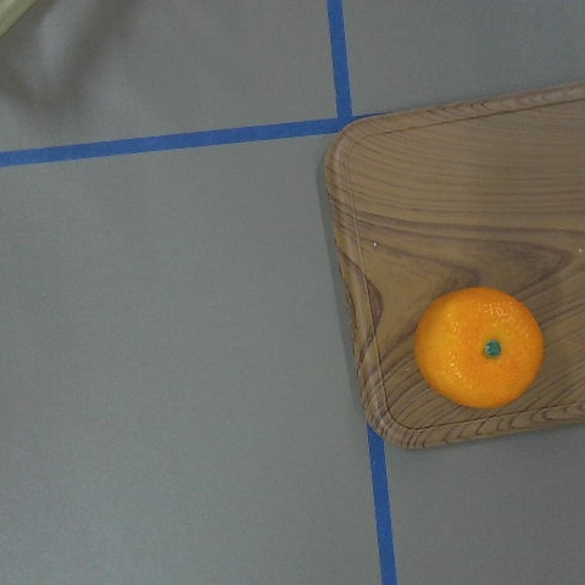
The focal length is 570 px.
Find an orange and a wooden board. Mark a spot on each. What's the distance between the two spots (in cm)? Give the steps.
Orange: at (478, 340), depth ~ 31.7 cm
Wooden board: at (551, 198), depth ~ 36.6 cm
Difference in the image plane ~ 10.8 cm
Depth difference = 36.6 - 31.7 = 4.9 cm
Distance = sqrt(difference in the image plane**2 + depth difference**2) = sqrt(10.8**2 + 4.9**2) = 11.9 cm
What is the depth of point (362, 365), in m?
0.369
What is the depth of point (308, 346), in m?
0.378
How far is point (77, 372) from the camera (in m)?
0.382
